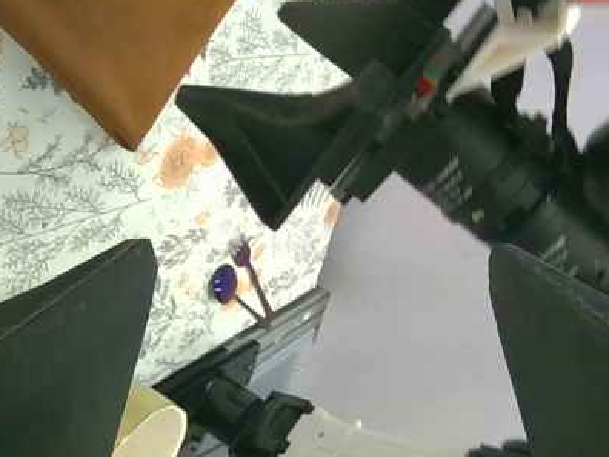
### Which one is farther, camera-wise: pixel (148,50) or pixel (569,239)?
pixel (148,50)

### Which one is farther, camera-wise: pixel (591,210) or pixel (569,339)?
pixel (591,210)

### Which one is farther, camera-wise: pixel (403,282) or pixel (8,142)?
pixel (403,282)

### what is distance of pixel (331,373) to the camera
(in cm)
96.5 centimeters

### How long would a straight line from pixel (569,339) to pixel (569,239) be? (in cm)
16.0 centimeters

